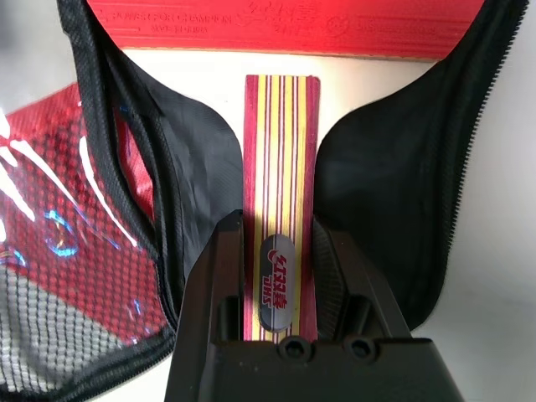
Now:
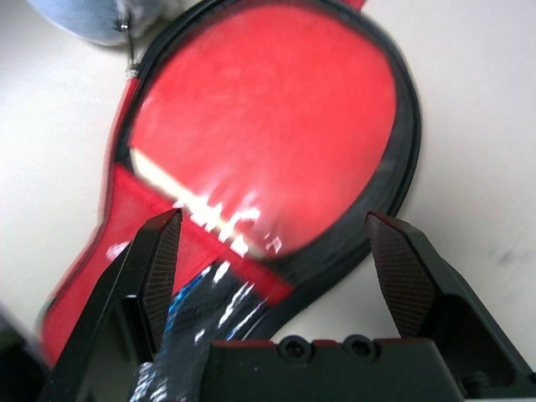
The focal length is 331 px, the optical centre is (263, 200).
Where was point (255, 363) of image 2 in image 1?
on the gripper
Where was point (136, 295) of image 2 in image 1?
on the gripper
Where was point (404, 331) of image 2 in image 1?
on the gripper
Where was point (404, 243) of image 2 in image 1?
on the gripper
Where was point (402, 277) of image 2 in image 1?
on the gripper
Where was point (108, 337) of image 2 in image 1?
on the gripper
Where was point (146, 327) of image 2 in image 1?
on the gripper
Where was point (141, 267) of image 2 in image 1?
on the gripper
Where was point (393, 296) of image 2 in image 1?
on the gripper
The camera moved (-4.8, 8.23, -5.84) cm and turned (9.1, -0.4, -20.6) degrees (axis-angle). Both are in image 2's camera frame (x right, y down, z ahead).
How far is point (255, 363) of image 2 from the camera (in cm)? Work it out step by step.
In image 1: it moves with the camera, so can't triangulate
Estimated depth ≈ 6.0 cm
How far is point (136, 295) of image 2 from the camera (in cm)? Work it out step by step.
In image 1: it moves with the camera, so can't triangulate
Estimated depth ≈ 7.9 cm
